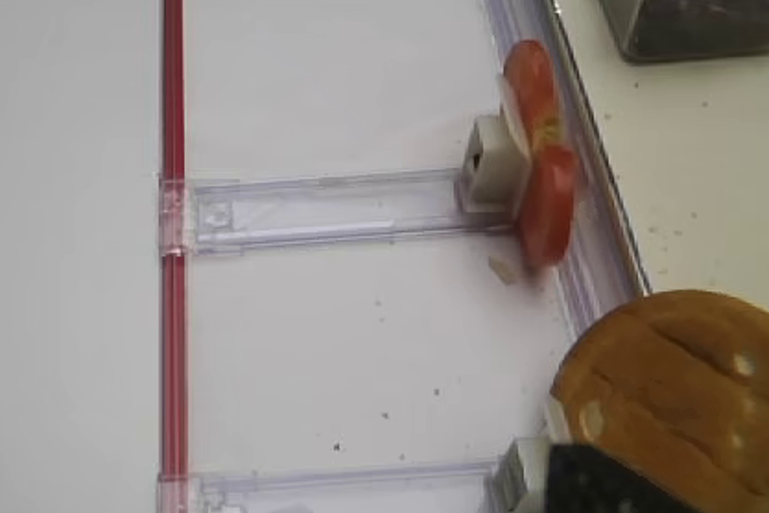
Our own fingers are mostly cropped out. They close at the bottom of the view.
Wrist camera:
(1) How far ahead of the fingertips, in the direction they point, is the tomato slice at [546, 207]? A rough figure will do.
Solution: 223 millimetres
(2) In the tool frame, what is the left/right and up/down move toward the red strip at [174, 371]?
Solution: 31 millimetres to the left, 88 millimetres down
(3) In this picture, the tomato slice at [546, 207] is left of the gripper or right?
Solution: right
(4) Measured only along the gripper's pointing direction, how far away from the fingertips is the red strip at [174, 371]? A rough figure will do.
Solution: 225 millimetres
